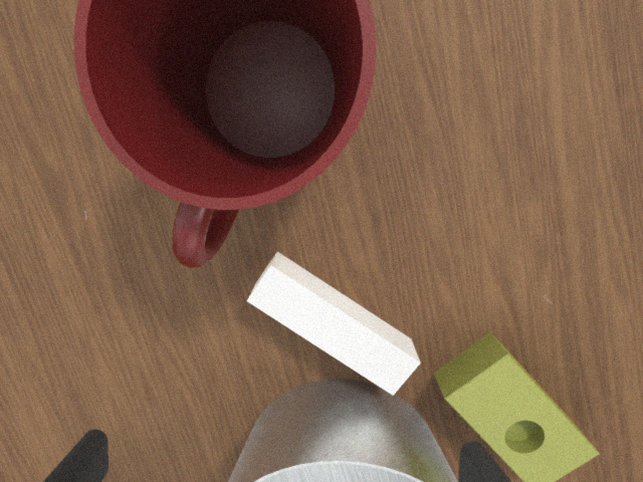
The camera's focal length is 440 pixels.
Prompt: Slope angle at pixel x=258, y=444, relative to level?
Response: 84 degrees

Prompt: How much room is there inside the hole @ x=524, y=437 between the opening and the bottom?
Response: 0.8 centimeters

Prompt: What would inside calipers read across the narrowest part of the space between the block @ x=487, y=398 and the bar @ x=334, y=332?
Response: 1.9 centimeters

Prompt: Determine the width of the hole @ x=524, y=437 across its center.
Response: 1.7 centimeters

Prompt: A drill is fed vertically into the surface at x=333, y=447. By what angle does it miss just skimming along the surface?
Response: 4 degrees

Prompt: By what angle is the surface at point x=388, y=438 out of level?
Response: 85 degrees

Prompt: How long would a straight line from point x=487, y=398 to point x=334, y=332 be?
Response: 7.2 centimeters

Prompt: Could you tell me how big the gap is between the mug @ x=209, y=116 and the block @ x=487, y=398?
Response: 11.6 centimeters

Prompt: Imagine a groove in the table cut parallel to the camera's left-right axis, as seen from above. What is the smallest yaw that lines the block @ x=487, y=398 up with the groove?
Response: 47 degrees

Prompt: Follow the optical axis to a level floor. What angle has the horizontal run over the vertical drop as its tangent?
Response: 14 degrees

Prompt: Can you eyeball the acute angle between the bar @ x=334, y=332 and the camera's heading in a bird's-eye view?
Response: 61 degrees

